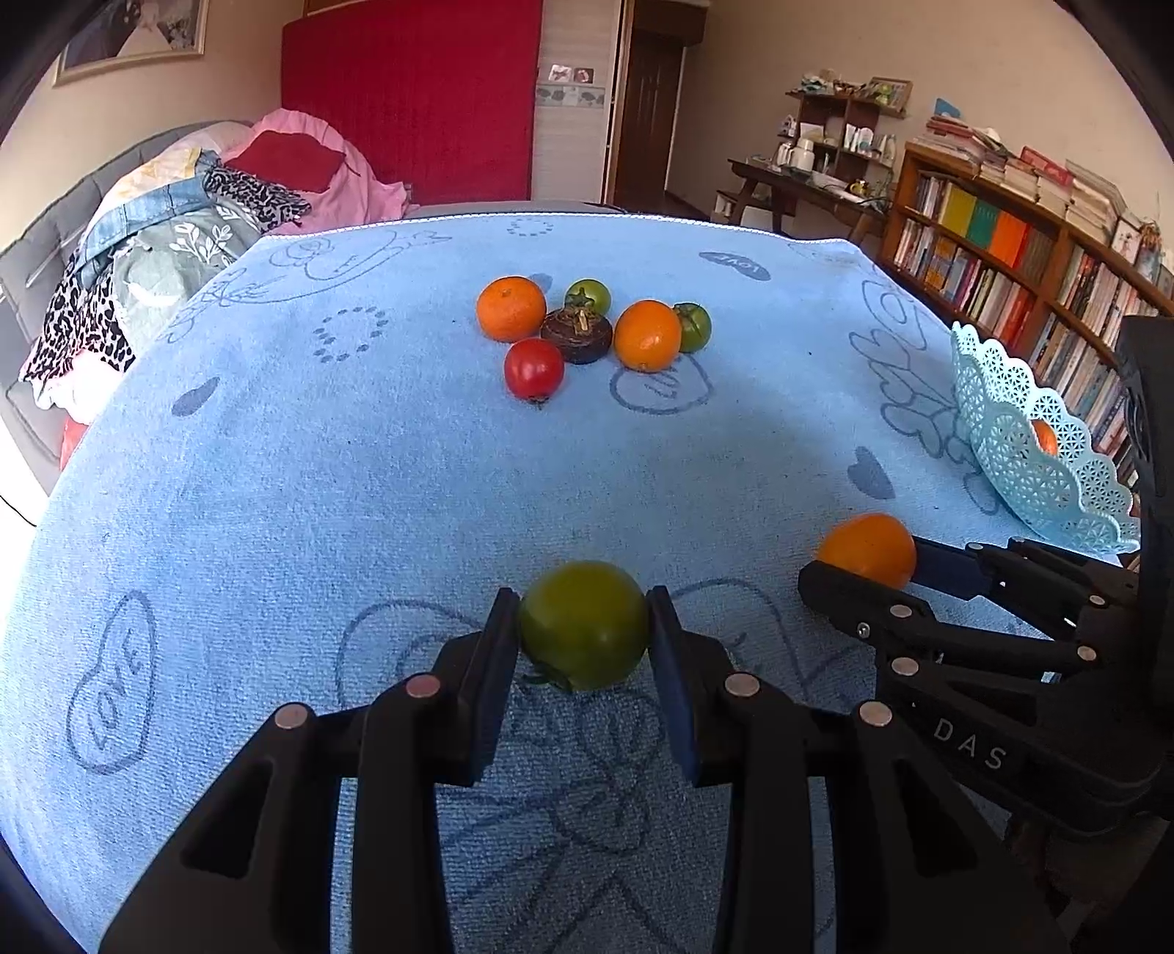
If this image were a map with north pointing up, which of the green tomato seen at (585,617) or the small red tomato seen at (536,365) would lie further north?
the small red tomato
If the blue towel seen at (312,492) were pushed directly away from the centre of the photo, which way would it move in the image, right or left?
left
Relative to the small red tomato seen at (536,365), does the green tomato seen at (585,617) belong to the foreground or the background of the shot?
the foreground
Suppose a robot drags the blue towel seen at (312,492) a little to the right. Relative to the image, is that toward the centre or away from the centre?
toward the centre
